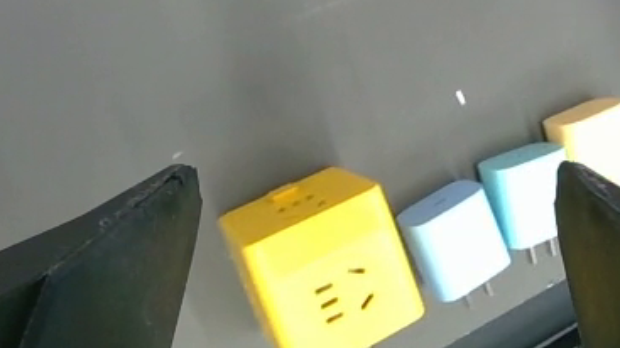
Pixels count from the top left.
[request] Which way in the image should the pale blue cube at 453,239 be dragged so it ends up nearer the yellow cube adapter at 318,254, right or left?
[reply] left
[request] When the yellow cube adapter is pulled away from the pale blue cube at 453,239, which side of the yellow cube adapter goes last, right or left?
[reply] right
